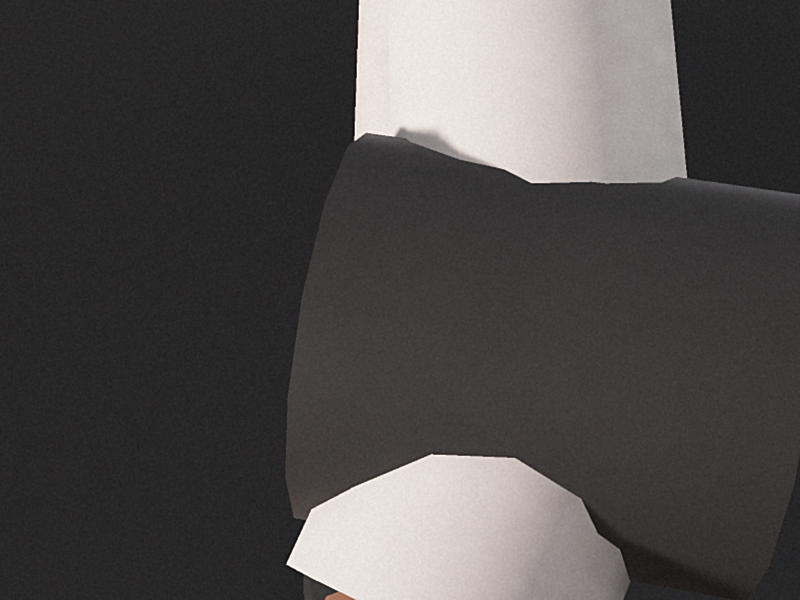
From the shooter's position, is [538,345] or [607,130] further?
[607,130]

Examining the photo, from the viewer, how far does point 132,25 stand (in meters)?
1.282

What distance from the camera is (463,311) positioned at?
25.0 centimetres

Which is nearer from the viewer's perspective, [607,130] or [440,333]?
[440,333]

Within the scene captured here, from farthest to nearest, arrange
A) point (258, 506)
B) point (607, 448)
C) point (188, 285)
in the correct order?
point (188, 285)
point (258, 506)
point (607, 448)

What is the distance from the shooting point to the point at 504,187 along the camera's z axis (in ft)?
0.878

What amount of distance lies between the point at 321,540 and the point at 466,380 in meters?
0.050

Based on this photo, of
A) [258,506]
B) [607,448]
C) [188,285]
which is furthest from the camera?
[188,285]

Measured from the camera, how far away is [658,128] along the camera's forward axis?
284 millimetres

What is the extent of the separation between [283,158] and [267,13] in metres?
0.263

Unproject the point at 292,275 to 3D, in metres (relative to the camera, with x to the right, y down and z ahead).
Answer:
(-0.090, -0.020, 1.002)

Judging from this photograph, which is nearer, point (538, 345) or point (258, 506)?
point (538, 345)

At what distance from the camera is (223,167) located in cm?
110.6

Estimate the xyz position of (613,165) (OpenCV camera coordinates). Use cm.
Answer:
(4.9, -3.1, 27.3)

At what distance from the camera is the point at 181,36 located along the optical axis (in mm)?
1268

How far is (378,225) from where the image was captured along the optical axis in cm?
25.9

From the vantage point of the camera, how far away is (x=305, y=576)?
75.2 cm

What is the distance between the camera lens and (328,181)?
1096 millimetres

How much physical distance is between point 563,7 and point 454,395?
0.098 m

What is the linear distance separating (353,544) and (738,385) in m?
0.087

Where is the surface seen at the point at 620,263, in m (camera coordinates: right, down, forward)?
(0.046, -0.008, 0.252)

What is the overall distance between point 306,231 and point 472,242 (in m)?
0.795

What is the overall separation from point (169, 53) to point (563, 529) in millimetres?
1072
